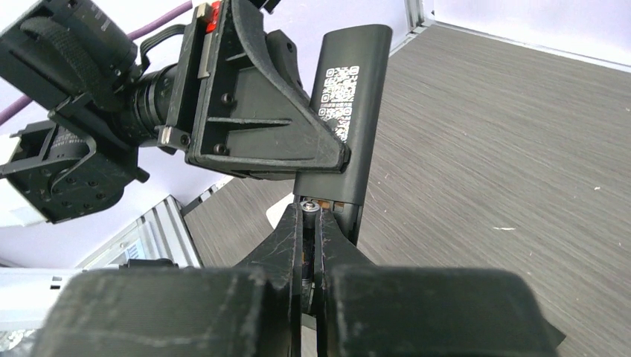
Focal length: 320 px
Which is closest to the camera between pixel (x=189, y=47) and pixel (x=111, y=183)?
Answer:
pixel (x=189, y=47)
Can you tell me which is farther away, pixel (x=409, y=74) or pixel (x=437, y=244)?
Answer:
pixel (x=409, y=74)
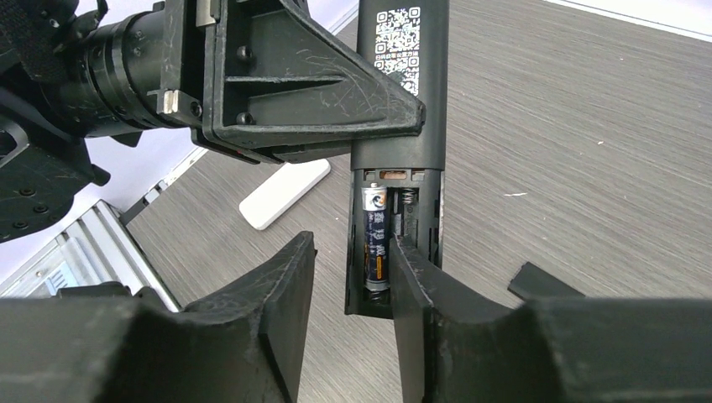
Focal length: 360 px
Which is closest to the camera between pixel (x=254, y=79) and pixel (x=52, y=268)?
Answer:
pixel (x=254, y=79)
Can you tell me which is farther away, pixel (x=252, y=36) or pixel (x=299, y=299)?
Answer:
pixel (x=252, y=36)
